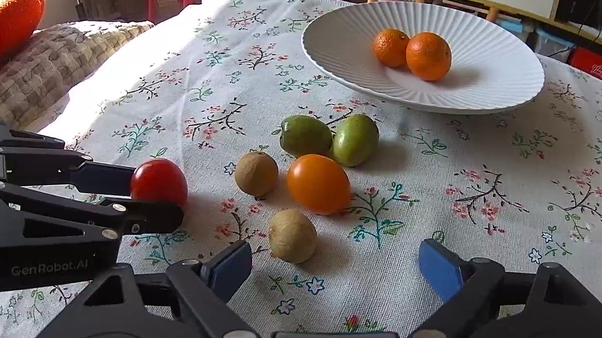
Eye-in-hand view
How far is the small brown round fruit at column 255, row 175 from the white ribbed plate at column 495, row 74?
1) 21 centimeters 2) 8 centimeters 3) 13 centimeters
Answer:
1) 21 centimeters
How far is the floral cloth at column 572, row 177 from the orange tomato-like fruit at column 318, row 183?
1) 37 centimeters 2) 19 centimeters
Answer:
2) 19 centimeters
Please tell me the depth of the floral cloth at column 572, row 177 as seen from the camera.
1) 20 centimeters 2) 40 centimeters
Answer:
1) 20 centimeters
Wider than 5 centimeters? I mean the small brown round fruit at column 255, row 175.
1) No 2) Yes
Answer:
1) No
